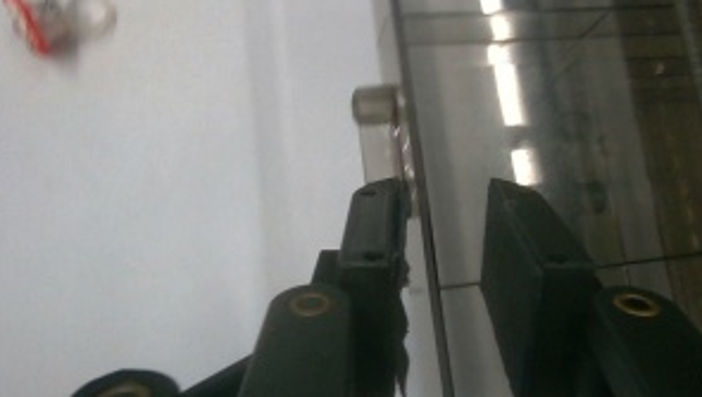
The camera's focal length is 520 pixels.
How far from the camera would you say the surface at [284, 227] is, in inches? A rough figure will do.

roughly 8 inches

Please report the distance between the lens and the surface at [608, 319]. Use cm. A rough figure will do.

roughly 7 centimetres

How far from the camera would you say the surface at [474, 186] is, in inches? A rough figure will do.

roughly 8 inches

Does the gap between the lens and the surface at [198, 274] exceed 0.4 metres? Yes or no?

no

